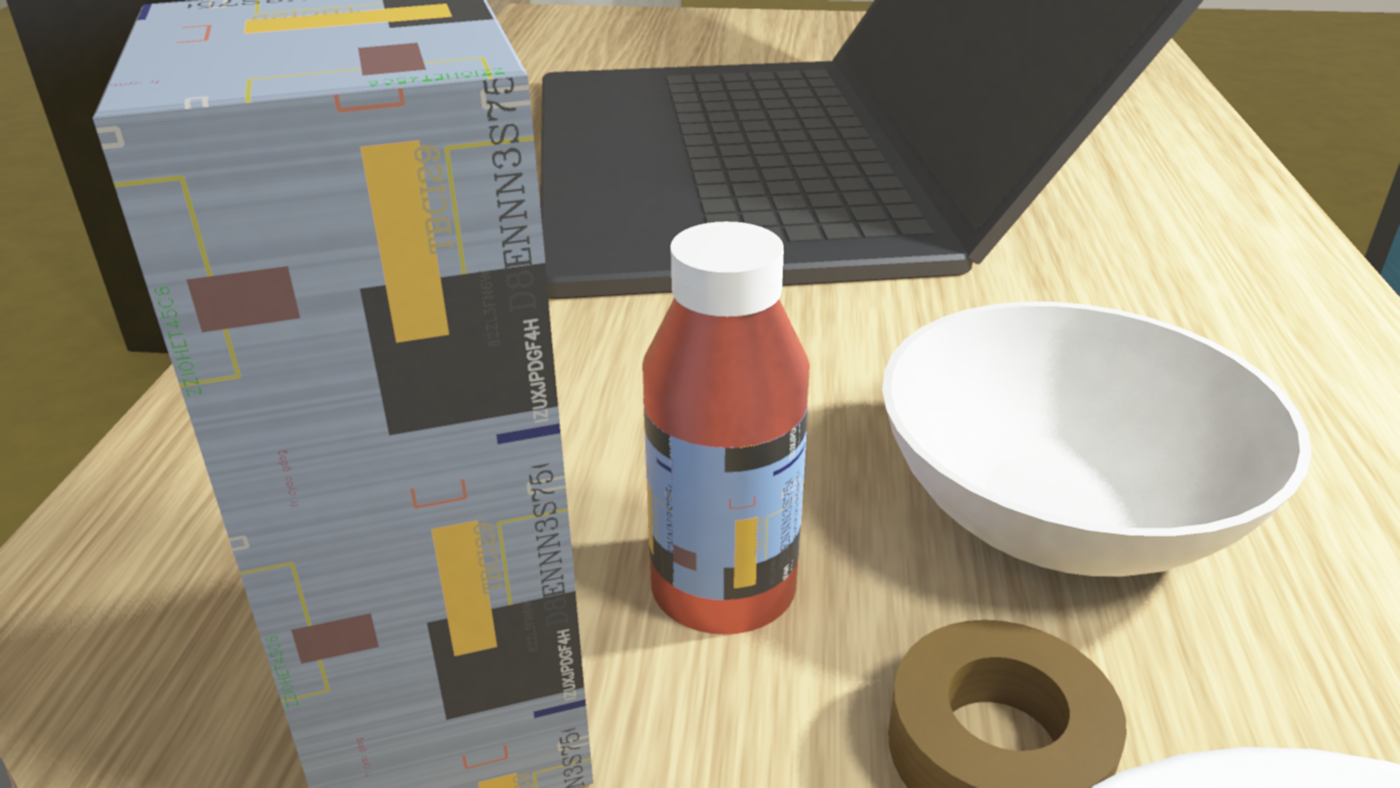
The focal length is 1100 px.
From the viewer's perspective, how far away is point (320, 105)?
7.14 inches

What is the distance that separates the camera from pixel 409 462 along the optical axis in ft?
0.735

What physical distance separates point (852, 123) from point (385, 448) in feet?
1.692

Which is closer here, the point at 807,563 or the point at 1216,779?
the point at 1216,779

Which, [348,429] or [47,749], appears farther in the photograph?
[47,749]

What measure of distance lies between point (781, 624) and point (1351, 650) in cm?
17.4

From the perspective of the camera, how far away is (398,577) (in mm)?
239

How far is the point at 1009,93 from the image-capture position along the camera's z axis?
0.561 meters

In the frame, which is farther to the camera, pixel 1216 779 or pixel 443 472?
pixel 1216 779

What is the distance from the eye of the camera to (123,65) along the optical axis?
0.630 ft

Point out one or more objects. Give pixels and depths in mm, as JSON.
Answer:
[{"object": "box", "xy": [367, 369], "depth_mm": 210}, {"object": "bowl", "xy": [1092, 435], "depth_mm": 416}]

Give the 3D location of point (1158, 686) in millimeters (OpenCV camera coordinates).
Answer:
(135, 86, 324)

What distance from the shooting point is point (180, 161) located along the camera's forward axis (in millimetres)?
180

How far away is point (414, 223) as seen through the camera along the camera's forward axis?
197mm

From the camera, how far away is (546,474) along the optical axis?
0.774 ft

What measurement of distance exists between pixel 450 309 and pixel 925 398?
0.236 metres

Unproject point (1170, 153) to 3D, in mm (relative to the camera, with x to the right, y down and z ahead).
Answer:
(287, -147, 670)

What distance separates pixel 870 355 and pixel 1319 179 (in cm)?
294.6
